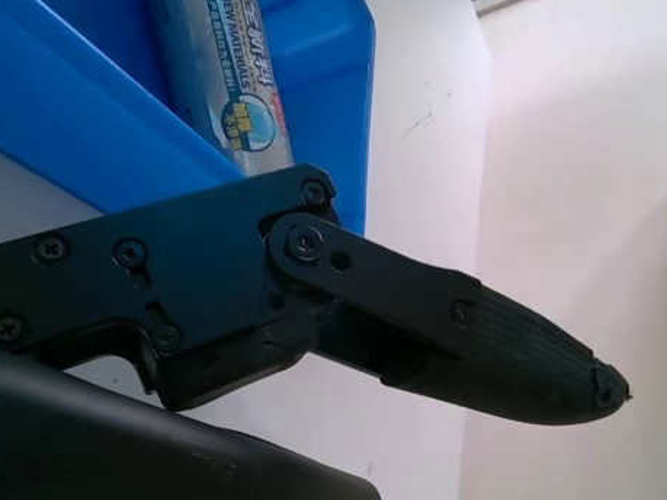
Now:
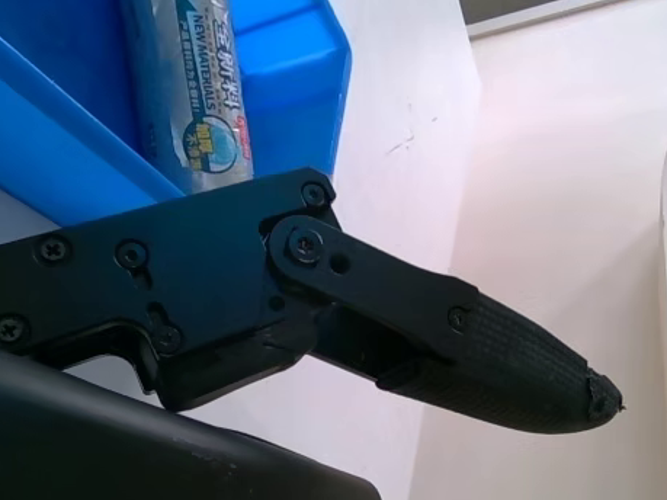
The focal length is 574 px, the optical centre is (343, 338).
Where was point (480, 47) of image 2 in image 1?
[487, 21]
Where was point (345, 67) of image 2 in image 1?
[370, 39]
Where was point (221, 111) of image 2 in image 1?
[256, 88]
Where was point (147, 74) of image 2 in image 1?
[180, 58]
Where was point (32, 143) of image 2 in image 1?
[86, 125]
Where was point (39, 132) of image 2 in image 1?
[94, 113]
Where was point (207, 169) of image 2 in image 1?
[247, 148]
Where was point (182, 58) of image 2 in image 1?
[213, 39]
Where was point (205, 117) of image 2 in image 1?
[241, 95]
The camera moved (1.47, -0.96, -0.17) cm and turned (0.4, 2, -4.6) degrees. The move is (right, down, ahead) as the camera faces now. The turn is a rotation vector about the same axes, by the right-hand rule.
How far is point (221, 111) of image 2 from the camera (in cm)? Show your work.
Same point in image 1: (256, 88)
Lens distortion: small
With the camera's turn undone = (256, 88) rotated by (-0.4, -2, 4.6) degrees = (256, 84)
Parallax in x = 256 - 221 = 35 px
Pixels from centre = 256 - 343 = -87 px
Depth = (focal length · move right - pixels from centre · move ahead) / parallax = (574 · 1.47 - (-87) · (-0.17)) / 35 = (843.78 - 14.79) / 35 = 828.99 / 35 = 23.7 cm
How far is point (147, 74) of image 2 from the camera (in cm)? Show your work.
Same point in image 1: (180, 58)
Lens distortion: small
With the camera's turn undone = (180, 58) rotated by (-0.4, -2, 4.6) degrees = (182, 47)
Parallax in x = 182 - 147 = 35 px
Pixels from centre = 182 - 343 = -161 px
Depth = (focal length · move right - pixels from centre · move ahead) / parallax = (574 · 1.47 - (-161) · (-0.17)) / 35 = (843.78 - 27.37) / 35 = 816.41 / 35 = 23.3 cm
